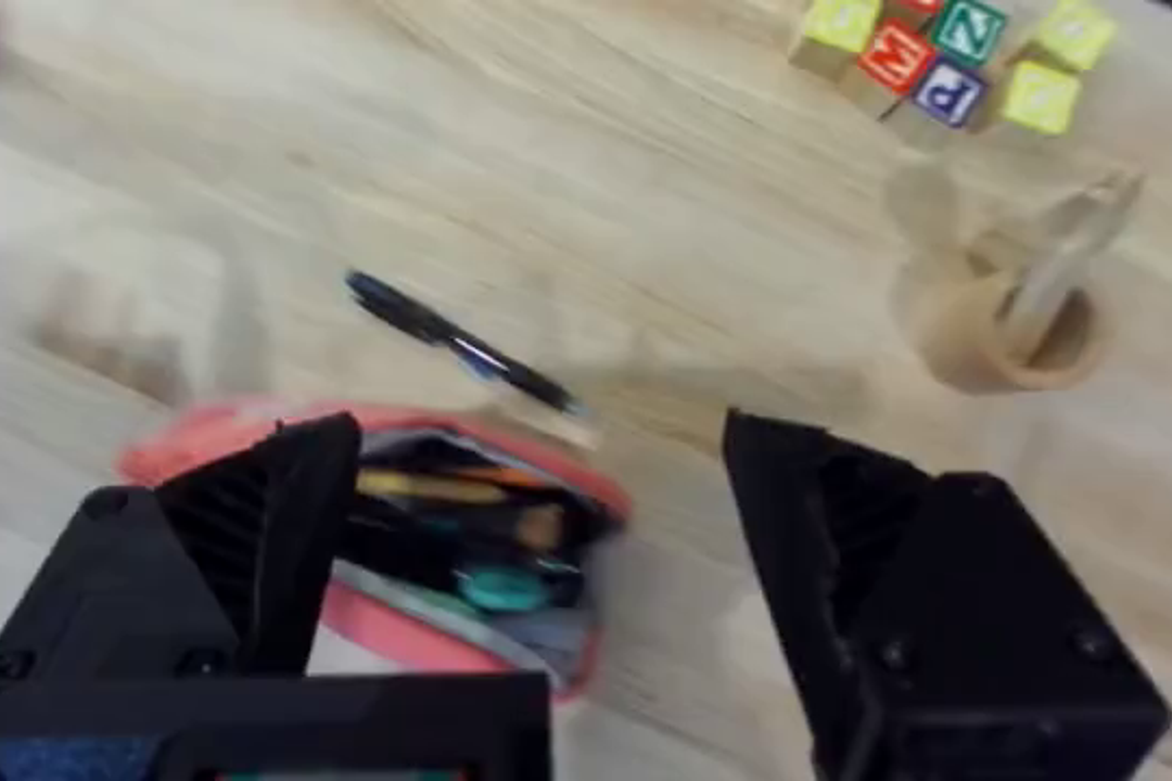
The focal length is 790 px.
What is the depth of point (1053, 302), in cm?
35.2
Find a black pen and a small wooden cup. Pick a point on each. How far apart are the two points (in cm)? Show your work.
Black pen: at (389, 304), depth ~ 40.5 cm
Small wooden cup: at (969, 359), depth ~ 37.1 cm
Offset across the image ~ 27.8 cm
Depth offset = 40.5 - 37.1 = 3.4 cm
Total distance = sqrt(offset across the image**2 + depth offset**2) = sqrt(27.8**2 + 3.4**2) = 28.0 cm
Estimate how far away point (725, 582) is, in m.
0.402
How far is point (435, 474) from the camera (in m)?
0.377
